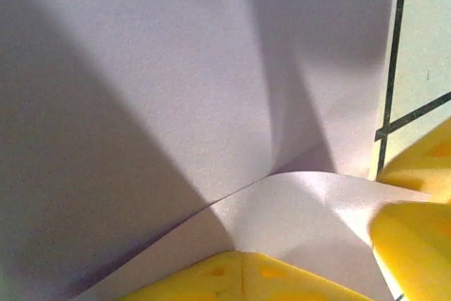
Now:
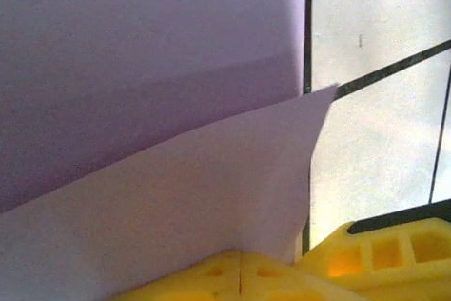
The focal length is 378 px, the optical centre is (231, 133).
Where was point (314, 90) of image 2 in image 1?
[391, 118]
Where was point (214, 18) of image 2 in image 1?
[333, 66]
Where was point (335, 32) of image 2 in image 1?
[411, 70]
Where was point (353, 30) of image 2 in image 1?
[424, 67]
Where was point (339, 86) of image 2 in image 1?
[409, 113]
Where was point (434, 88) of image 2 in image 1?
out of view
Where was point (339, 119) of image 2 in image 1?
[406, 141]
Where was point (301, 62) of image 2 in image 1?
[385, 96]
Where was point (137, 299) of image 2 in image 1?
on the gripper
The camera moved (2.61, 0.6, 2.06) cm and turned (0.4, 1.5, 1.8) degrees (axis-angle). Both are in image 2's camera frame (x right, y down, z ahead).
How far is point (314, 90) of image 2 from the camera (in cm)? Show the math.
Same point in image 1: (391, 118)
Lens distortion: small
Without the rotation = (391, 118) rotated by (-0.4, -1.5, -1.8) degrees = (379, 116)
Disparity in x = 379 − 314 = 65 px
Pixels from centre = 379 − 231 = 148 px
Depth = (focal length × move right − pixels from centre × move ahead) / disparity = (378 × 2.61 − 148 × 2.06) / 65 = (986.58 − 304.88) / 65 = 681.7 / 65 = 10.5 cm
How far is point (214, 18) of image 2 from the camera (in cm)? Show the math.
Same point in image 1: (333, 66)
Lens distortion: small
Without the rotation = (333, 66) rotated by (-0.4, -1.5, -1.8) degrees = (320, 66)
Disparity in x = 320 − 214 = 106 px
Pixels from centre = 320 − 231 = 89 px
Depth = (focal length × move right − pixels from centre × move ahead) / disparity = (378 × 2.61 − 89 × 2.06) / 106 = (986.58 − 183.34) / 106 = 803.24 / 106 = 7.6 cm
